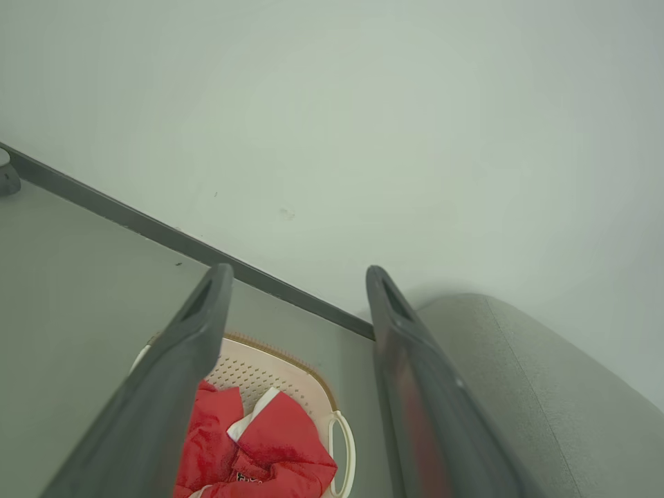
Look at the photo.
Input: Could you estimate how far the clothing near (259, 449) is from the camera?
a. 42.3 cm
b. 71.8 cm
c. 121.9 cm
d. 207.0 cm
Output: a
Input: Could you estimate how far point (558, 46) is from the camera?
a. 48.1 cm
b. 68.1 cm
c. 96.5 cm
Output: a
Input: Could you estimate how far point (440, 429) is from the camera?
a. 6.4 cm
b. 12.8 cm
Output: a
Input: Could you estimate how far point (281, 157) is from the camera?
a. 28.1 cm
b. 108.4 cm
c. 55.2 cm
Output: c
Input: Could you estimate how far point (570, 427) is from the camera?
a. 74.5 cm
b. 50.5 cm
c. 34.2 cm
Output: b
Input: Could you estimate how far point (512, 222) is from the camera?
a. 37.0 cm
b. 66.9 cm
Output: b
